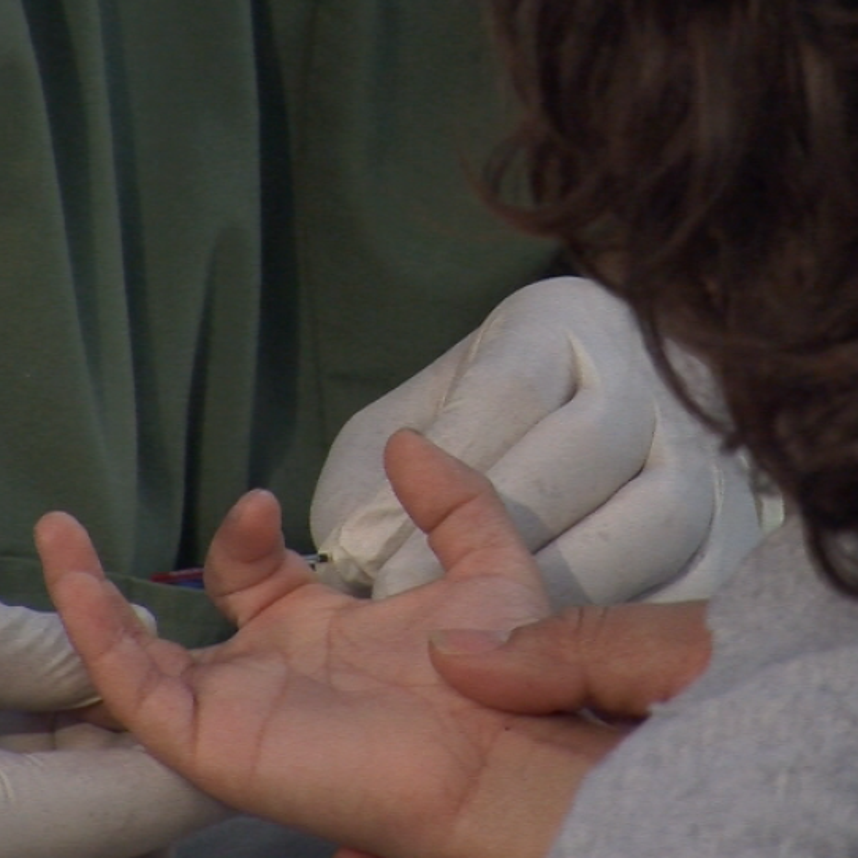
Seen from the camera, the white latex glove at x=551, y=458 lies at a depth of 24.1 inches.
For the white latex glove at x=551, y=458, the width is 4.1 inches.
